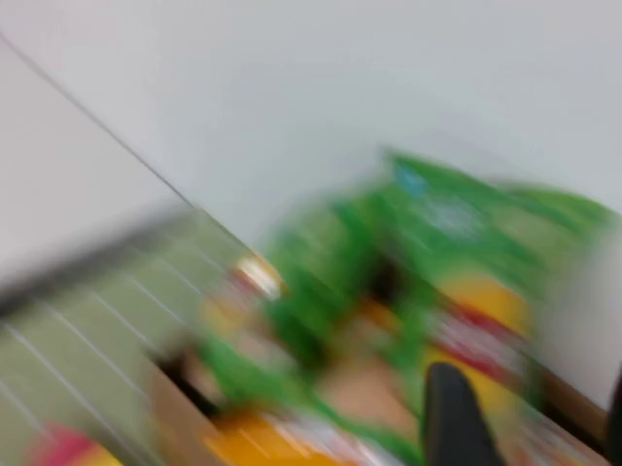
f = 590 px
distance from camera to the point at (278, 33) (inches) = 18.9
point-to-point distance the point at (307, 58)–the point at (278, 33) (inches) = 1.4
the point at (259, 216) camera range (inches) = 25.0
the point at (510, 184) camera depth (inches) = 15.1
the point at (307, 58) distance from lens (inches) = 18.5
